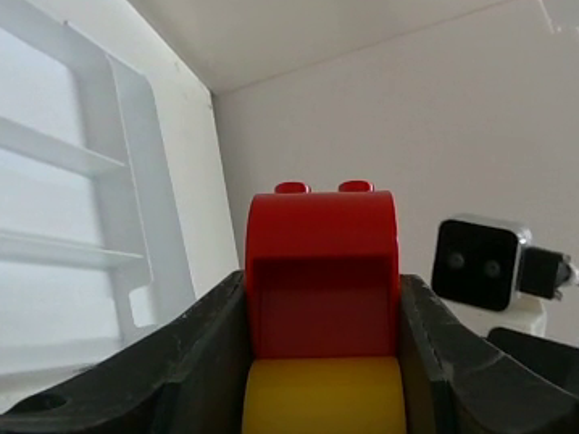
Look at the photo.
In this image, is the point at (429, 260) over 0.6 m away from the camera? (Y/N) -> Y
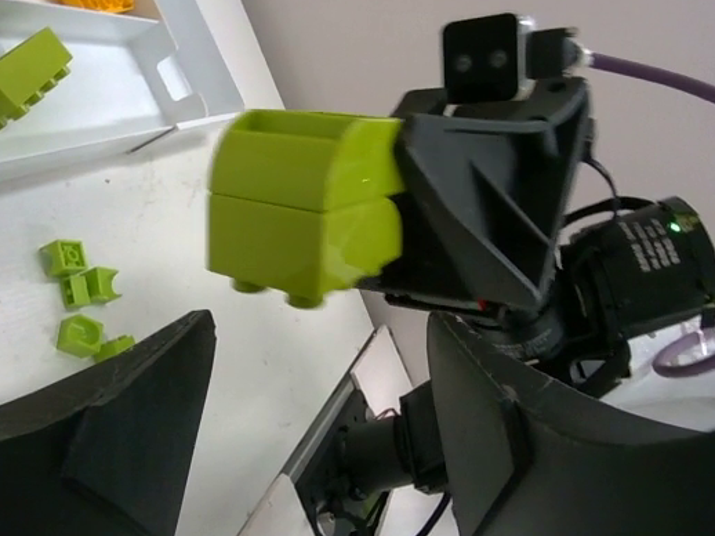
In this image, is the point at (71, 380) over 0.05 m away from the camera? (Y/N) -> Y
